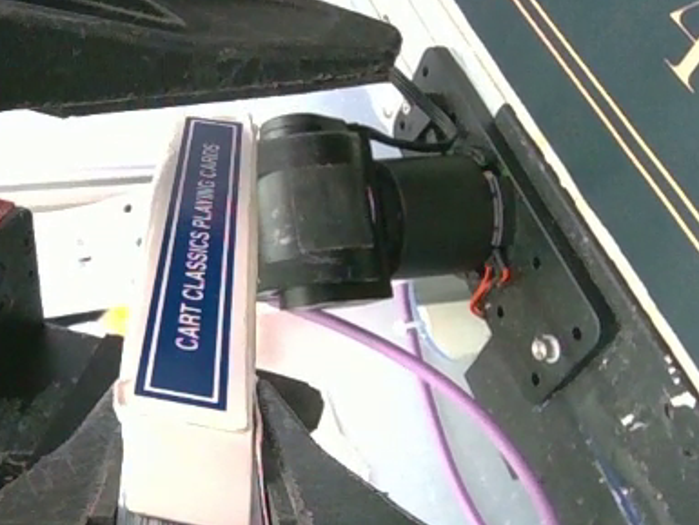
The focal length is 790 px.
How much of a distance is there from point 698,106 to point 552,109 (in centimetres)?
8.1

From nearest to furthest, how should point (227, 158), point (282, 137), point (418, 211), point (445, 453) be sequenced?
point (227, 158), point (282, 137), point (418, 211), point (445, 453)

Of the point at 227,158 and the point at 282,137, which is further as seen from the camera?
the point at 282,137

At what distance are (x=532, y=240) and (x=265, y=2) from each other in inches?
10.98

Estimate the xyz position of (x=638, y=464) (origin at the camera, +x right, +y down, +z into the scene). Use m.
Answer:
(0.120, 0.086, 0.357)

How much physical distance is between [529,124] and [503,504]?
0.665 ft

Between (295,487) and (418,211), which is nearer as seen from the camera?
(295,487)

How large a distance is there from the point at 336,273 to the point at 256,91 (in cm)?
22.9

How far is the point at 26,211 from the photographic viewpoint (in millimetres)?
182

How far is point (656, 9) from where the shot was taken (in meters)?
0.33

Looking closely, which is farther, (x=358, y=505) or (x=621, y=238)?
(x=621, y=238)

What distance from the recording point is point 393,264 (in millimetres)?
394

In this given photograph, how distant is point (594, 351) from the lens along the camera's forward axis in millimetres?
369

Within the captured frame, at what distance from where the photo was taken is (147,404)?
0.10m

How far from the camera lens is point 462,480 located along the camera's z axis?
18.92 inches

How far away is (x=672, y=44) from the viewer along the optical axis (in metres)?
0.33

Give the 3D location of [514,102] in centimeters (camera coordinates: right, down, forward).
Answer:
(8.0, -7.9, 41.9)

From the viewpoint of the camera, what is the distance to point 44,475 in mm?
89

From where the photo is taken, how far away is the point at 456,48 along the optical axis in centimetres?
45.8

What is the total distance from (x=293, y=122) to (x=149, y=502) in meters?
0.29

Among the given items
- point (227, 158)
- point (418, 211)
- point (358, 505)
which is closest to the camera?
point (358, 505)

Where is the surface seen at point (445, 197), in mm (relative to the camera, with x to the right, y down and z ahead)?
(44, -31, 396)

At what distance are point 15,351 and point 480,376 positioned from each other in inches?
12.18
